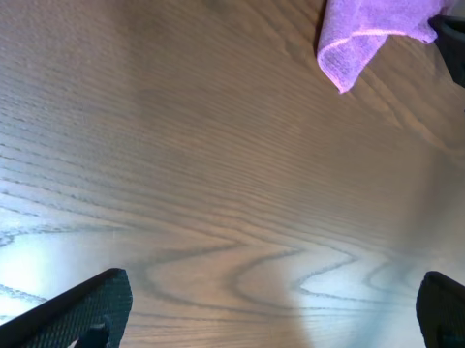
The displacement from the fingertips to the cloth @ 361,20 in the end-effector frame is 8.3 cm to the right, 7.3 cm up and 24.5 cm forward.
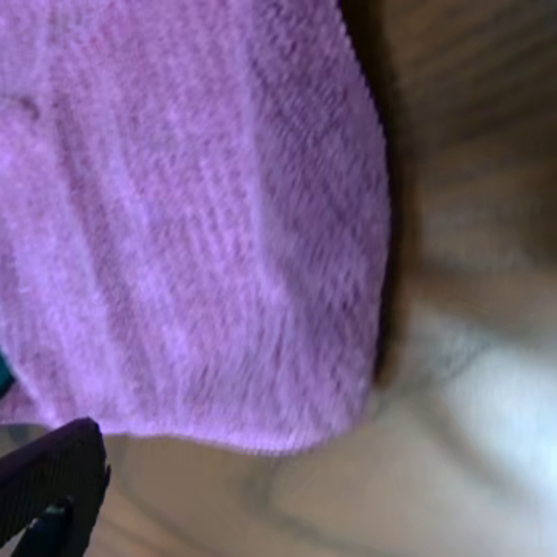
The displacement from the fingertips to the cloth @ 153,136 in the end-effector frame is 5.8 cm to the left, 4.6 cm up and 8.9 cm forward.
